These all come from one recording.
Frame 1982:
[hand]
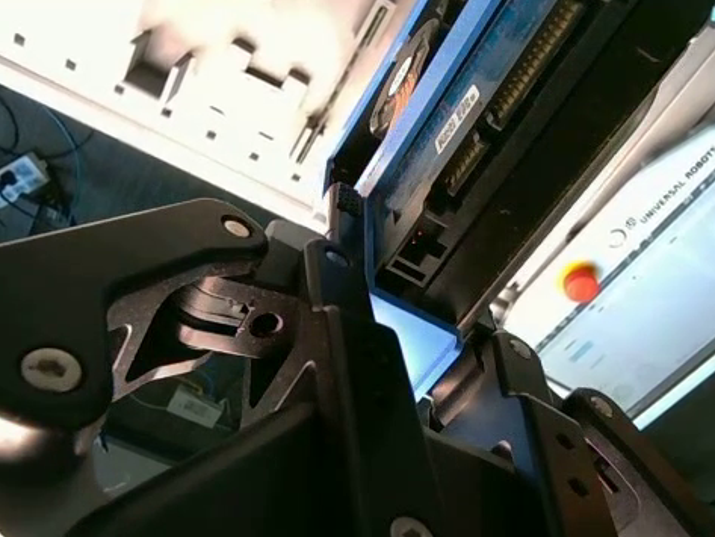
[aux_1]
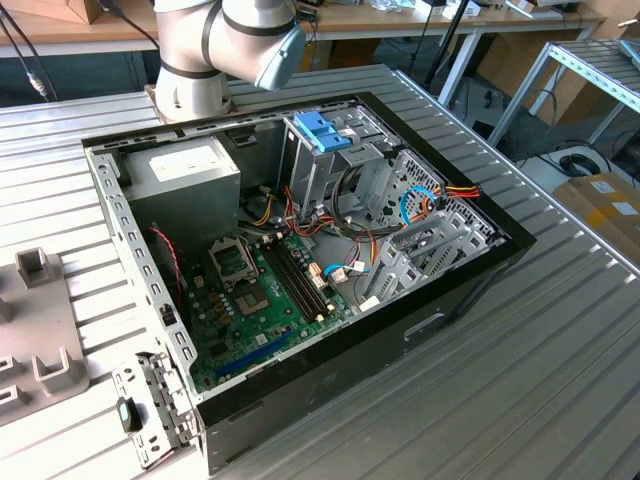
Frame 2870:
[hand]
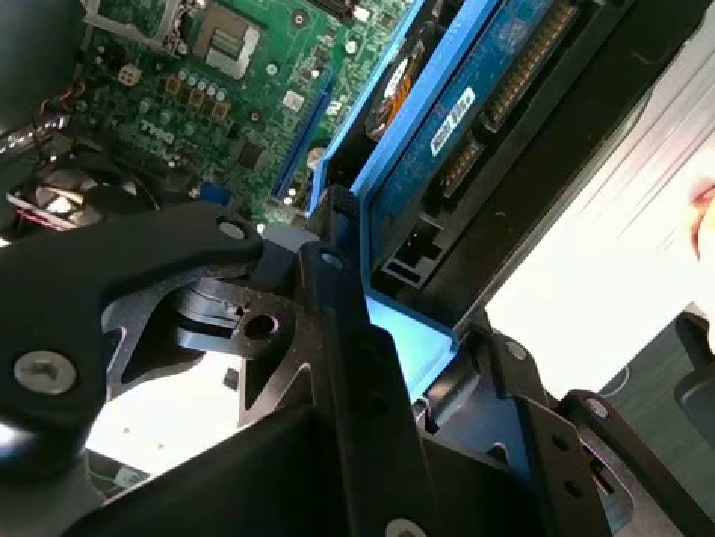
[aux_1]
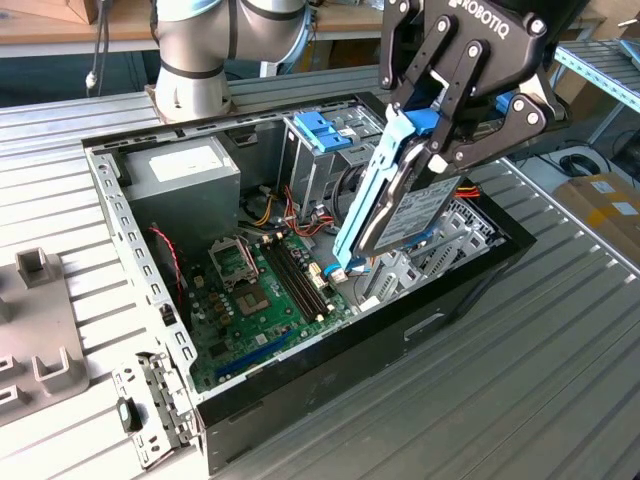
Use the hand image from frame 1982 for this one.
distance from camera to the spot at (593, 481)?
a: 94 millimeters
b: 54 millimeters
a
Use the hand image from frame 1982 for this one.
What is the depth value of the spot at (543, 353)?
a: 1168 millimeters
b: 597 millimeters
b
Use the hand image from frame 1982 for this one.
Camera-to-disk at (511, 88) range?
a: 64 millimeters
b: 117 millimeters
b
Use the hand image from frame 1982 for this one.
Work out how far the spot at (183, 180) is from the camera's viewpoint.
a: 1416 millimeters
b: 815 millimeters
a
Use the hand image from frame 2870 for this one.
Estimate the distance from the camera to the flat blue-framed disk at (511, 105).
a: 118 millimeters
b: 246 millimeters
a
